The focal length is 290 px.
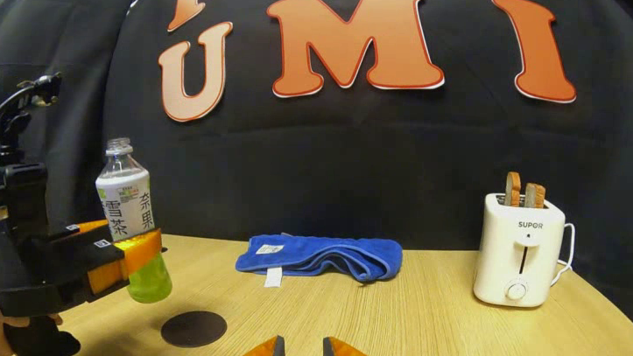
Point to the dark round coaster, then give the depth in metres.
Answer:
(193, 328), 0.294 metres

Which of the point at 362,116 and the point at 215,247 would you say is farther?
the point at 215,247

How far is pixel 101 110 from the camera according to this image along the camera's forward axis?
0.839 meters

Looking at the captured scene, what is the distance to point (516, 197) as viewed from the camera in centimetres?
34.8

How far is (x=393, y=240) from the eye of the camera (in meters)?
0.579

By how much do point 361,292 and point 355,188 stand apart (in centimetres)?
25.4

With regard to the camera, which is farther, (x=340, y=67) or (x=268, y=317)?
(x=340, y=67)

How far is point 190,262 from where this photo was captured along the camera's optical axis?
1.831 ft

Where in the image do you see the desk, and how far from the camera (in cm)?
(439, 333), 26.8 cm

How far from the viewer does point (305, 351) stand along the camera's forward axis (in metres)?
0.258

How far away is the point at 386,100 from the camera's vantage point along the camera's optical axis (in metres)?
0.529

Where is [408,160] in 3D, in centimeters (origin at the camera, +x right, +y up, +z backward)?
(18.3, 4.4, -53.6)

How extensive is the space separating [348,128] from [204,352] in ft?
1.686

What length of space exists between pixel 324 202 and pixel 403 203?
0.173 m

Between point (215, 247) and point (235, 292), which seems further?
point (215, 247)

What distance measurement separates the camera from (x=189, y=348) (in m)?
0.248

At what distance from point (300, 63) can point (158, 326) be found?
24.96 inches

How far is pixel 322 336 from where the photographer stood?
289 millimetres

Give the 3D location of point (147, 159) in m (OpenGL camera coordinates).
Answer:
(-0.546, 0.088, -0.790)
